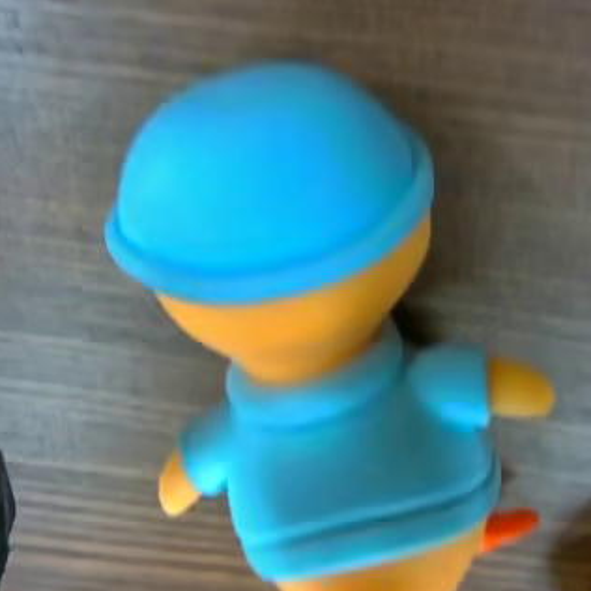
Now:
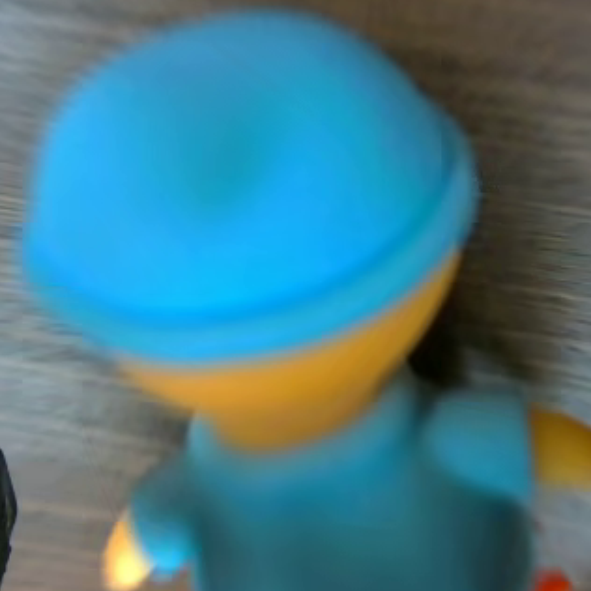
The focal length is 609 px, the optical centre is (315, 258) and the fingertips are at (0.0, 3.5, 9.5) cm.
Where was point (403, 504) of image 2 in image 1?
[390, 430]
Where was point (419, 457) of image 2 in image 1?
[404, 396]
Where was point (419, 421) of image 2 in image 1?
[403, 369]
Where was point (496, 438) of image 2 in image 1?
[462, 378]
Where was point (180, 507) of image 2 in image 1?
[219, 440]
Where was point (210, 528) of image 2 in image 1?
[243, 457]
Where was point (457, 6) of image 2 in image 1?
[425, 52]
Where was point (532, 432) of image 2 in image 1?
[490, 375]
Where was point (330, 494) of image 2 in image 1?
[335, 424]
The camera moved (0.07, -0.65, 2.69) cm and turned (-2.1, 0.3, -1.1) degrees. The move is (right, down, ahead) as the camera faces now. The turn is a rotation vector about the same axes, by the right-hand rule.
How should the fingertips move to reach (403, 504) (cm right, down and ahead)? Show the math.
Same point in image 1: (390, 430)
Lens distortion: small
With the camera's turn undone = (390, 430) rotated by (2.1, -0.3, 1.1) degrees = (383, 407)
Disparity in y = 407 - 504 = -97 px
Pixels from centre = 407 - 258 = 149 px
Depth = (focal length * move down - pixels from centre * move ahead) / disparity = (609 * (-0.65) - 149 * 2.69) / (-97) = (-395.85 - 400.81) / (-97) = -796.66 / (-97) = 8.2 cm
Right of the camera = (x - centre x) * depth / focal length = (403 - 315) * 8.2 / 609 = 1.2 cm
Down from the camera = (y - centre y) * depth / focal length = (504 - 258) * 8.2 / 609 = 3.3 cm
From the fingertips = (right, down, depth) - fingertips = (1.2, 3.3, 8.2) - (0.0, 3.5, 9.5) = (1.2, -0.2, -1.3) cm
Between the fingers? yes
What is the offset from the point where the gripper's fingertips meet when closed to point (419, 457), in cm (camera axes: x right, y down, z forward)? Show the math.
Same point in image 1: (404, 396)
Lens distortion: small
With the camera's turn undone = (404, 396) rotated by (2.1, -0.3, 1.1) degrees = (398, 374)
Disparity in y = 374 - 457 = -83 px
Pixels from centre = 374 - 258 = 116 px
Depth = (focal length * move down - pixels from centre * move ahead) / disparity = (609 * (-0.65) - 116 * 2.69) / (-83) = (-395.85 - 312.04) / (-83) = -707.89 / (-83) = 8.5 cm
Right of the camera = (x - centre x) * depth / focal length = (419 - 315) * 8.5 / 609 = 1.5 cm
Down from the camera = (y - centre y) * depth / focal length = (457 - 258) * 8.5 / 609 = 2.8 cm
From the fingertips = (right, down, depth) - fingertips = (1.5, 2.8, 8.5) - (0.0, 3.5, 9.5) = (1.5, -0.7, -1.0) cm
Between the fingers? maybe
